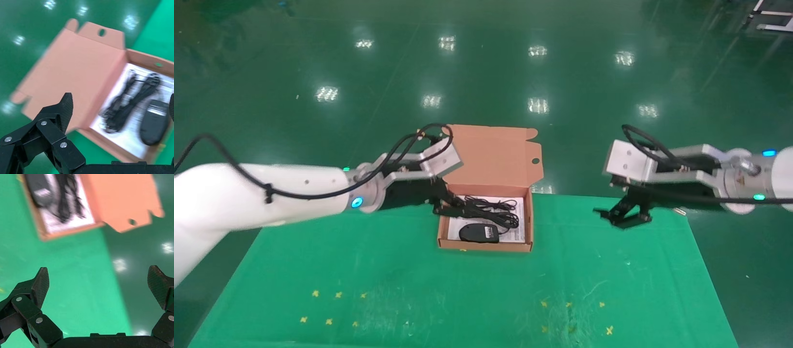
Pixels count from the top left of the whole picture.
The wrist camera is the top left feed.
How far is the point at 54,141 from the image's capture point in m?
0.093

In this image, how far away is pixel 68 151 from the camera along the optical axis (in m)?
0.085

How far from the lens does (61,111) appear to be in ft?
0.428

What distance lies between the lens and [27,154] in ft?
0.353

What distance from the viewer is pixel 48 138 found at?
0.315 feet

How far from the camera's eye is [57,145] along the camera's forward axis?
8.9cm

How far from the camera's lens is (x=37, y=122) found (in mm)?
112

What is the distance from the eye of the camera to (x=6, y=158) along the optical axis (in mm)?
87
